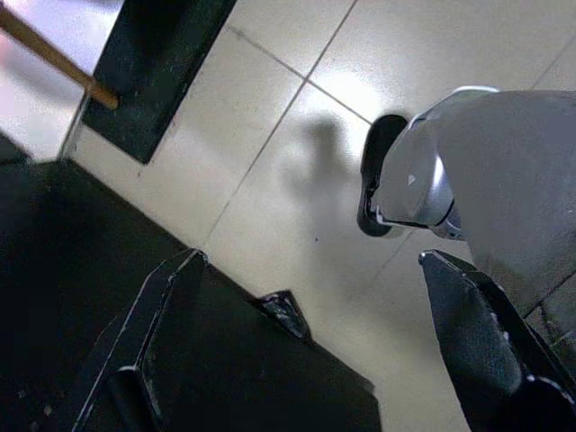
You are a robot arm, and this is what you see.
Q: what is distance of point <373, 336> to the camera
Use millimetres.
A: Around 633 millimetres.
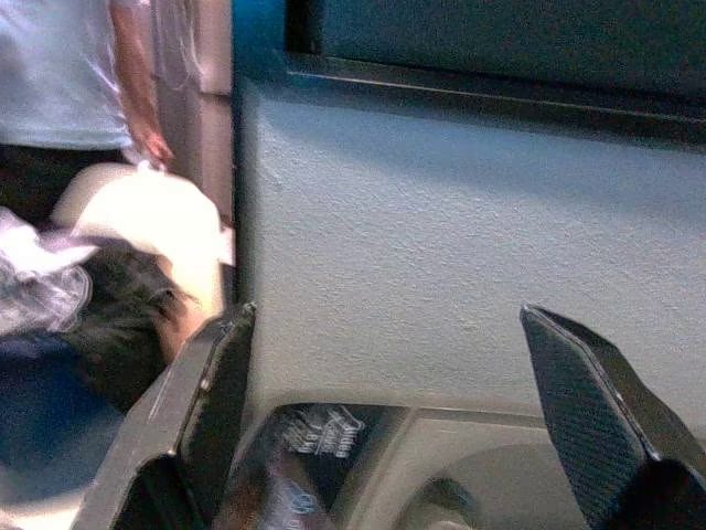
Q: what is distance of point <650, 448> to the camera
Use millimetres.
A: Around 67 millimetres.
